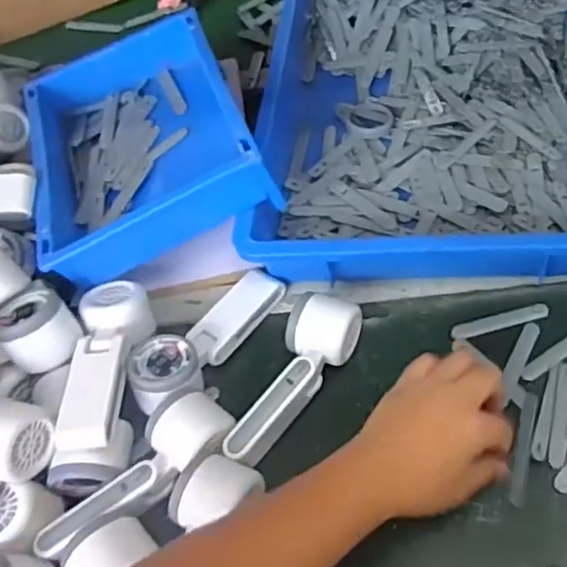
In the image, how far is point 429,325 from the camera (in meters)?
0.611

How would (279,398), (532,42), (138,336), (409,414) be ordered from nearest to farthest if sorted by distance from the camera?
1. (409,414)
2. (279,398)
3. (138,336)
4. (532,42)

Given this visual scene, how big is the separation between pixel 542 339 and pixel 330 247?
0.221 meters

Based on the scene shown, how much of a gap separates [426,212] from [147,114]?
0.351 meters

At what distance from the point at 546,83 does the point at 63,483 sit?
636mm

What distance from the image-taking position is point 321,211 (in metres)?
0.710

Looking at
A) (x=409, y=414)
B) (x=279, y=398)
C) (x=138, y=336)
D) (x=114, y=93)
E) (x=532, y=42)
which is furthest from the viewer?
(x=114, y=93)

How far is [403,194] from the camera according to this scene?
0.699m

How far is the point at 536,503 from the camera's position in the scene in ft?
1.635

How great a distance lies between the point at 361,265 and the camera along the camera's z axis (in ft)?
2.041

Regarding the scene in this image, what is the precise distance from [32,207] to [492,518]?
513mm

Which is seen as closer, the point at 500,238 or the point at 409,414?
the point at 409,414

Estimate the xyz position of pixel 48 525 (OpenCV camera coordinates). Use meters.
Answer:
(-0.177, 0.192, 0.564)

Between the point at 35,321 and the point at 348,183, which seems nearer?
the point at 35,321

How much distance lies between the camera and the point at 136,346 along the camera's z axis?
2.042ft

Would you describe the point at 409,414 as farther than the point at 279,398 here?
No

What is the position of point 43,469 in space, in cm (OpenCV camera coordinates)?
(-18.6, 15.1, 57.7)

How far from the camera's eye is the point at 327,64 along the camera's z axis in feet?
2.780

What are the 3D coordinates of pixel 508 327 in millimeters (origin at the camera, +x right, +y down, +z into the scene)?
(219, 42, 589)

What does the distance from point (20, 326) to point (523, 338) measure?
0.442 m

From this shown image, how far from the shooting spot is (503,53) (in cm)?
73.2

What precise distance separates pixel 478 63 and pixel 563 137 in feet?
0.532

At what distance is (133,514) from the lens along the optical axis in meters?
0.568
